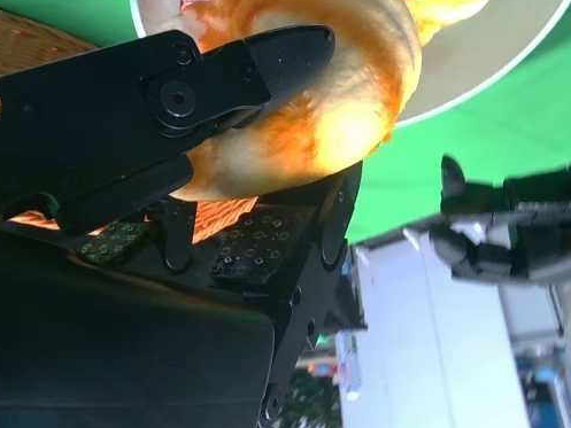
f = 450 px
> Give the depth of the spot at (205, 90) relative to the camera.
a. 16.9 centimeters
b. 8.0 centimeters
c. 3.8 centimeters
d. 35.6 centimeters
b
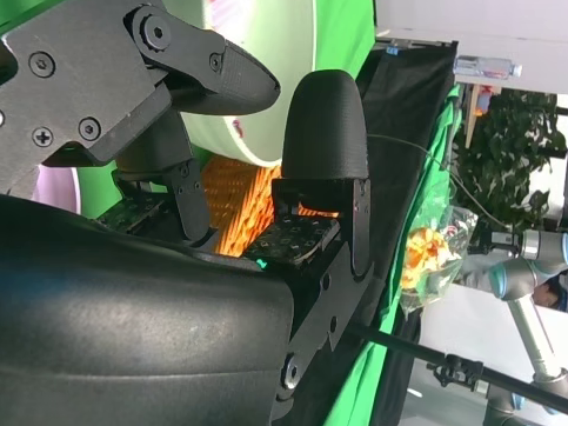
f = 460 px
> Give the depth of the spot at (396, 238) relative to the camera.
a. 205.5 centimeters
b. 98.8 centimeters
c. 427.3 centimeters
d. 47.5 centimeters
b
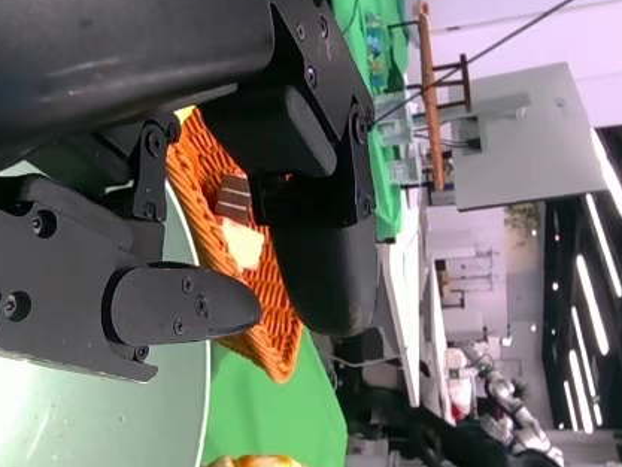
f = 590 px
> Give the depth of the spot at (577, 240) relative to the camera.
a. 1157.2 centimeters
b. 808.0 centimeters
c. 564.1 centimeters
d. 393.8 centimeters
c
